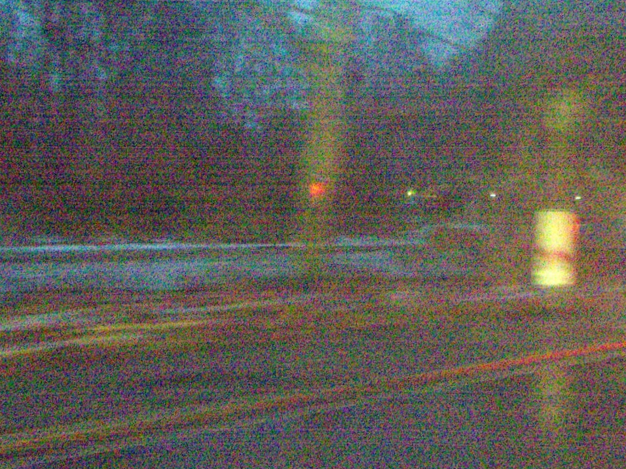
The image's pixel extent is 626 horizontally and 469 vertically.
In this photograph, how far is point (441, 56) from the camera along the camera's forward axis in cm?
981

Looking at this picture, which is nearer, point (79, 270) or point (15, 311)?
point (15, 311)

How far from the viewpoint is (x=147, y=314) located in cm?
666

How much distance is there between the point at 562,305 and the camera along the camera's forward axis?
8768 millimetres

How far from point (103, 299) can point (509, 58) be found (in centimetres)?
813

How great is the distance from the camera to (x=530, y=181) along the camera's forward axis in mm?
12373

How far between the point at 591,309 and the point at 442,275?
6.76 feet

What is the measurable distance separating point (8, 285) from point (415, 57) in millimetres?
6698

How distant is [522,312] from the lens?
844 centimetres

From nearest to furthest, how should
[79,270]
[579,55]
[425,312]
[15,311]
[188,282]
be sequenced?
[15,311] < [425,312] < [79,270] < [188,282] < [579,55]

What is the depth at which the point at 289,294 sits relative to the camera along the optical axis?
7792 mm

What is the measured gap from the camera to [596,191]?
1372 cm

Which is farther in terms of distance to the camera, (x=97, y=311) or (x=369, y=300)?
(x=369, y=300)

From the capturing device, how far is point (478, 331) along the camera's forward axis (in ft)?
23.6

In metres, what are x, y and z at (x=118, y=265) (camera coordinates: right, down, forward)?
(-2.37, 0.36, 7.85)

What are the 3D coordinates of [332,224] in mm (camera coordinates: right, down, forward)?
(266, -145, 9115)

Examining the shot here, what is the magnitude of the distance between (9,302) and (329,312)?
348 cm

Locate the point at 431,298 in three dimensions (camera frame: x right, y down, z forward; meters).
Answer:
(1.47, 0.77, 8.14)

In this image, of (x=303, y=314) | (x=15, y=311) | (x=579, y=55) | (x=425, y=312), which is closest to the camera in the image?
(x=15, y=311)

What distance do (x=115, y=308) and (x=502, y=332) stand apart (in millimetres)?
4581

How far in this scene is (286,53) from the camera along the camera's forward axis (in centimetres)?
859

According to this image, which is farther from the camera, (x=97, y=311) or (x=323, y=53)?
(x=323, y=53)

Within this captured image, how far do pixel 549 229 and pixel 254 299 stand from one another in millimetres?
4174
